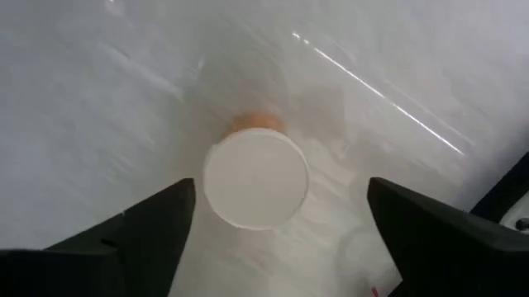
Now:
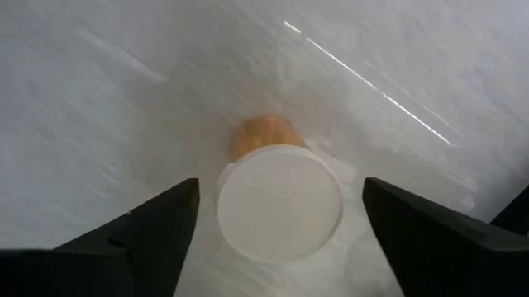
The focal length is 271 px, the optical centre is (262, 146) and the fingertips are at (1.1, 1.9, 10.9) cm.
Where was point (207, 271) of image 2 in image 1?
[209, 256]
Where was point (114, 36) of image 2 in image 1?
[140, 55]
